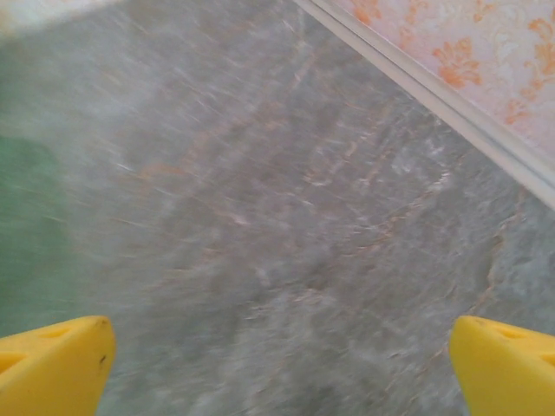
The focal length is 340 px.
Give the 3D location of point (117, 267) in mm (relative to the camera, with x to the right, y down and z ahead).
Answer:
(-101, 38, 208)

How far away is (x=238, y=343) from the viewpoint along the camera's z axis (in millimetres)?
180

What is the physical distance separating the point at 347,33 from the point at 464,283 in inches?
9.73

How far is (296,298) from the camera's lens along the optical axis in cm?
19.0

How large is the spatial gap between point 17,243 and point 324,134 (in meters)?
0.22

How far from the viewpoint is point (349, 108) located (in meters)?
0.26

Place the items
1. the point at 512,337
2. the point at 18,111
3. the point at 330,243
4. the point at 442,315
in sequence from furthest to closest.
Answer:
the point at 18,111
the point at 330,243
the point at 442,315
the point at 512,337

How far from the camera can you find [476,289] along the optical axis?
7.31 inches

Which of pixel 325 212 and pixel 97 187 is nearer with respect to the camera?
pixel 325 212

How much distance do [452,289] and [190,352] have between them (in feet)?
0.48

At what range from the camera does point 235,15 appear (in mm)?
346

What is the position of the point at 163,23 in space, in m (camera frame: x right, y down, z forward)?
(-0.121, -0.187, 0.346)

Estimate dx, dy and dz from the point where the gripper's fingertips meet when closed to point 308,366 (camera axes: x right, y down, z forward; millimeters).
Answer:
(14, 47, 79)

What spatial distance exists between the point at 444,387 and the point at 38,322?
22.2 centimetres

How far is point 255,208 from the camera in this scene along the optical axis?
22.3 centimetres

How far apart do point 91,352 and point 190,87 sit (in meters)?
0.25

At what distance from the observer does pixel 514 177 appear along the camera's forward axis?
0.724 feet

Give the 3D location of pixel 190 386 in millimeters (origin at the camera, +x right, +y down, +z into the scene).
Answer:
(-46, 92, 171)

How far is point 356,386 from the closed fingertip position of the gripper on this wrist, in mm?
97

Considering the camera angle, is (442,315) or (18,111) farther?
(18,111)

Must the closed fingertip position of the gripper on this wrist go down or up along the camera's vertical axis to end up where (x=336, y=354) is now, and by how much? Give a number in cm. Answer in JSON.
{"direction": "down", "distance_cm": 4.2}

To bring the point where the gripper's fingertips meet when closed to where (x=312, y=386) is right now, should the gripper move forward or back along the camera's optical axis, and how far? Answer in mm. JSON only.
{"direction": "forward", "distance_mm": 74}

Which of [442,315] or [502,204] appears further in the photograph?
[502,204]

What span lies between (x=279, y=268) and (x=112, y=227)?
115mm

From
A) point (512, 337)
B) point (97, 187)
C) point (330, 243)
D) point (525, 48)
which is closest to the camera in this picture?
point (512, 337)

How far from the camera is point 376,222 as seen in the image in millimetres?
212

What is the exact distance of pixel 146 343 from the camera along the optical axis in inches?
7.21
